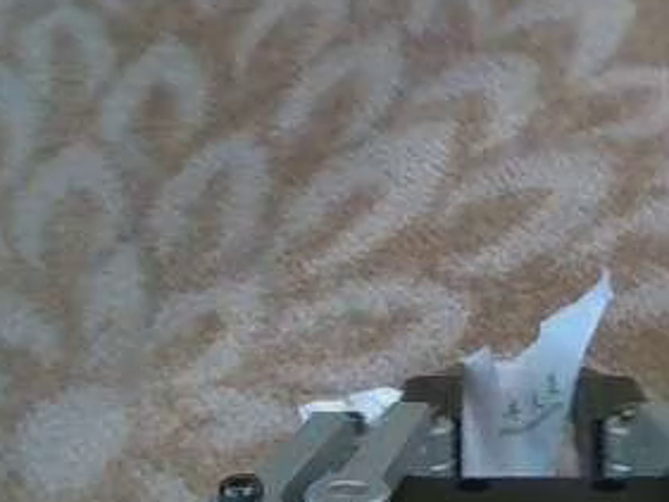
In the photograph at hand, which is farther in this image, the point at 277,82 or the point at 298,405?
the point at 277,82

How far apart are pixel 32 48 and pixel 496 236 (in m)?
0.204

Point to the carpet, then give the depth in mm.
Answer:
(82, 82), 357 mm

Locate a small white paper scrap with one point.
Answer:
(529, 393)

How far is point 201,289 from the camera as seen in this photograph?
0.291m

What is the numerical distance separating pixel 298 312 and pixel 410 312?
1.30 inches

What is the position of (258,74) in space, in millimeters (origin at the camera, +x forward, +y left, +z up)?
(339, 26, 63)

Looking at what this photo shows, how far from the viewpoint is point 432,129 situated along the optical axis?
1.003 ft

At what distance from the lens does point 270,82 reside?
336 millimetres

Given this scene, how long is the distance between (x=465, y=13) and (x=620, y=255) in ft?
0.391

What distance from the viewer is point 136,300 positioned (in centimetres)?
29.3

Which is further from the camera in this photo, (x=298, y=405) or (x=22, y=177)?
(x=22, y=177)

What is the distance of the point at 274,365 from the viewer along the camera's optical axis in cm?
26.9

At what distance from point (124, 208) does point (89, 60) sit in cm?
7.8

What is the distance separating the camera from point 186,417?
0.267m

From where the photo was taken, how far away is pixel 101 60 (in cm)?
36.2

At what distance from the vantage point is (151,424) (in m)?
0.268

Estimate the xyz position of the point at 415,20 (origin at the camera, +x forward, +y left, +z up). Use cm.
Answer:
(33.8, -3.0, 8.4)
